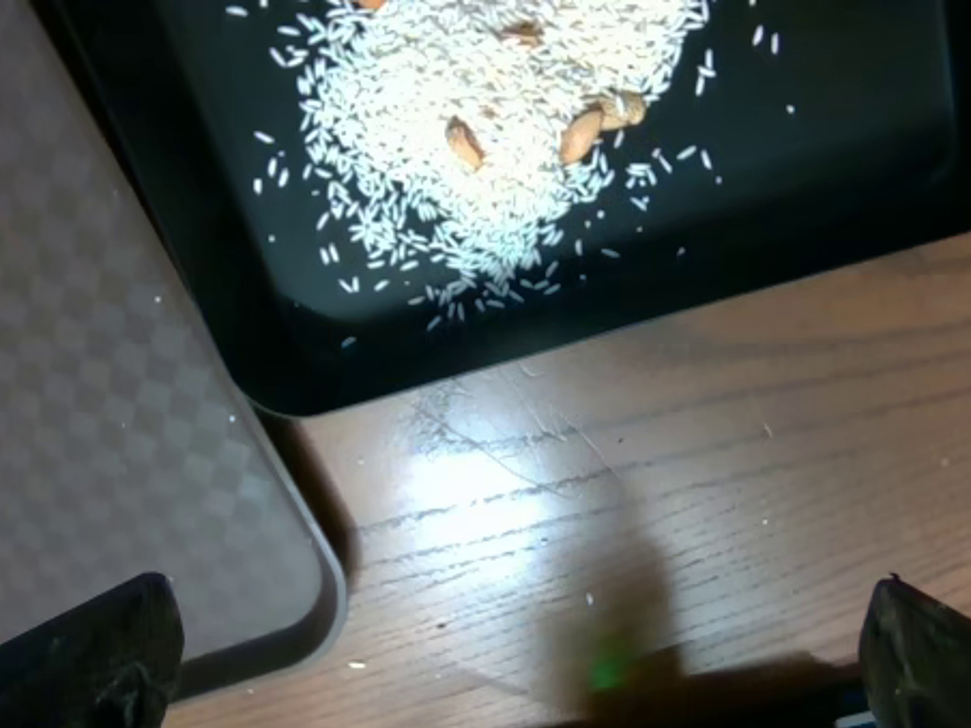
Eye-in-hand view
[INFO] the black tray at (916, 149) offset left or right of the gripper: 14.0 centimetres right
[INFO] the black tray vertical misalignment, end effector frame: 4.5 centimetres up
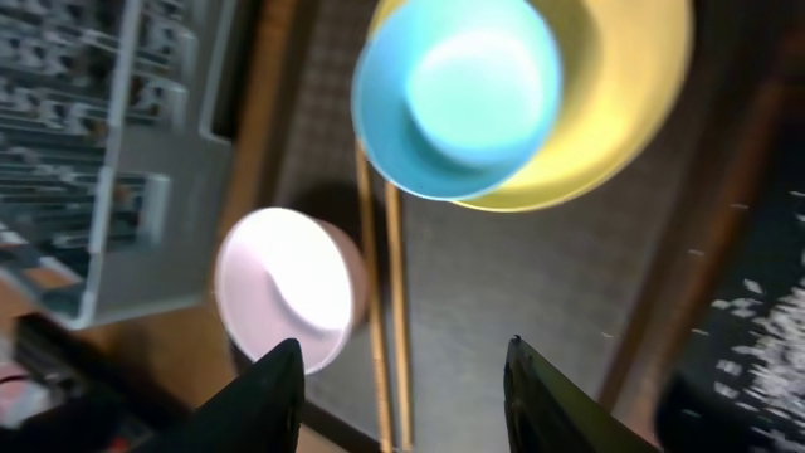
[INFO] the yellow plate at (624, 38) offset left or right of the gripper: 12.8 centimetres right
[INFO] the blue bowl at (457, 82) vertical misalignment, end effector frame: 4.5 centimetres up
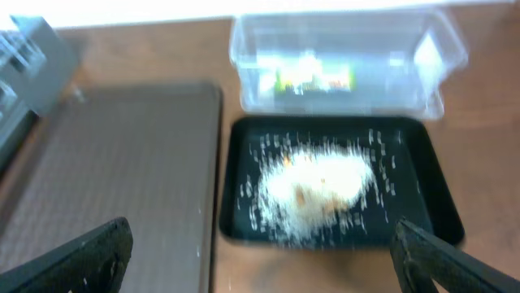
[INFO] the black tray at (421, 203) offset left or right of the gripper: 21.3 centimetres right
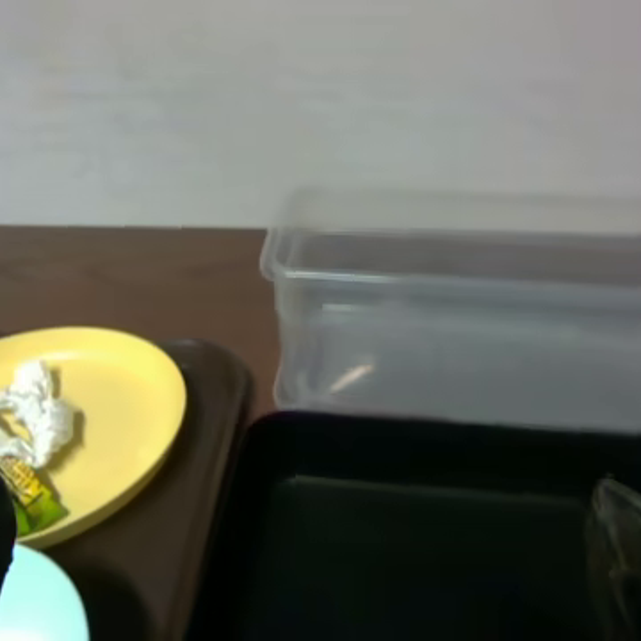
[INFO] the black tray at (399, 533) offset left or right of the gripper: 5.4 centimetres right
